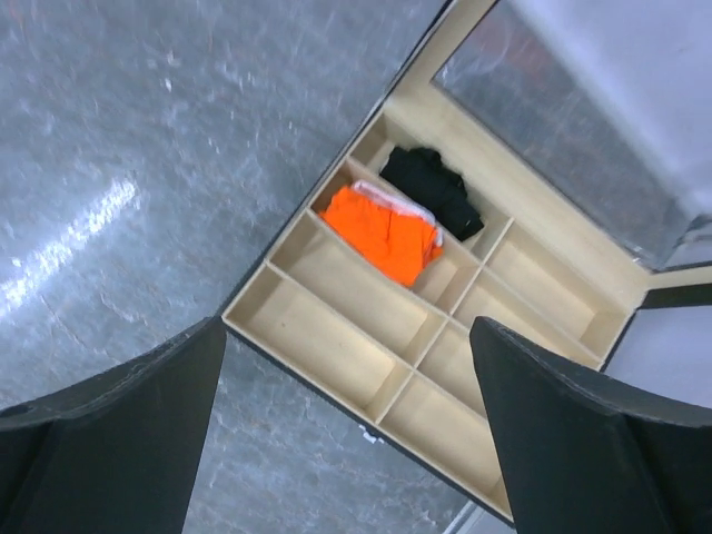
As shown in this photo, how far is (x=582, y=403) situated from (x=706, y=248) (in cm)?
45.8

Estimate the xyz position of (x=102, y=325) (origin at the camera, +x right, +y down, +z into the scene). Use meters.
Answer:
(-0.220, 0.050, 0.379)

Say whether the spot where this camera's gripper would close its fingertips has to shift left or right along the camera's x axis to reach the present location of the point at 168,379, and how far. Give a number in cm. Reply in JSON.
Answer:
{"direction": "left", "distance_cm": 4.2}

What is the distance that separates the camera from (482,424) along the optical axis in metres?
0.45

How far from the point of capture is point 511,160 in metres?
0.41

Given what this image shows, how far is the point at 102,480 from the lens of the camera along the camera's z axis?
0.249 ft

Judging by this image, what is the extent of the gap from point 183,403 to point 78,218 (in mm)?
342

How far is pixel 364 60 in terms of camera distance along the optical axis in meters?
0.45

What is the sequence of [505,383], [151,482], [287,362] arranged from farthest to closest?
[287,362], [505,383], [151,482]

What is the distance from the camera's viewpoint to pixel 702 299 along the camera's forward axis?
0.39 meters

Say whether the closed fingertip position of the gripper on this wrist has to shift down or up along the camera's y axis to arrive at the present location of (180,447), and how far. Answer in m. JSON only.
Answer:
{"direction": "down", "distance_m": 0.025}

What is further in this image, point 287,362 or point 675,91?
point 675,91

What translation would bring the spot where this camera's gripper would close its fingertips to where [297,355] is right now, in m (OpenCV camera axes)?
(-0.051, 0.061, 0.261)

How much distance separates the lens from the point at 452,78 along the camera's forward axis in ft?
1.53

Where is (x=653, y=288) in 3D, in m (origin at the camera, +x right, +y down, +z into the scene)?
(0.301, 0.021, 0.433)

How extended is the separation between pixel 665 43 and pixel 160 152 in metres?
0.50

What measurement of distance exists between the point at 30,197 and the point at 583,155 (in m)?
0.56

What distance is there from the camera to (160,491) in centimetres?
9.9

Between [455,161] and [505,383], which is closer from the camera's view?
[505,383]

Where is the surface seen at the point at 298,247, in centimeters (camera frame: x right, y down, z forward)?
(-5.2, -1.9, 41.1)

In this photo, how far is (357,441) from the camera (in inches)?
16.64

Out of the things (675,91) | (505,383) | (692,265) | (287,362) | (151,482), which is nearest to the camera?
(151,482)

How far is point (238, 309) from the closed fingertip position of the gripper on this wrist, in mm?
251

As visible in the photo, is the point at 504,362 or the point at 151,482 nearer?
the point at 151,482

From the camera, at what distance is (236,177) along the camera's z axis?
41.1cm

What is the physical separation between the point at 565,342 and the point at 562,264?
8.0 cm
